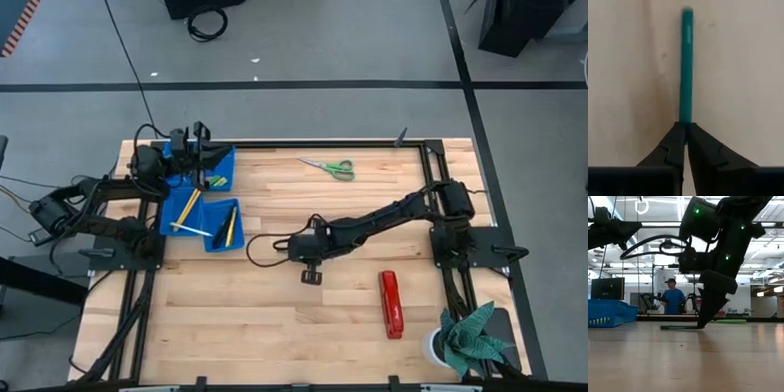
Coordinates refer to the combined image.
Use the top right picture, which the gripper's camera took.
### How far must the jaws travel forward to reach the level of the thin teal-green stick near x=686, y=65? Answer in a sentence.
The forward distance from the fingertips along the gripper's axis to the thin teal-green stick near x=686, y=65 is 1.8 cm.

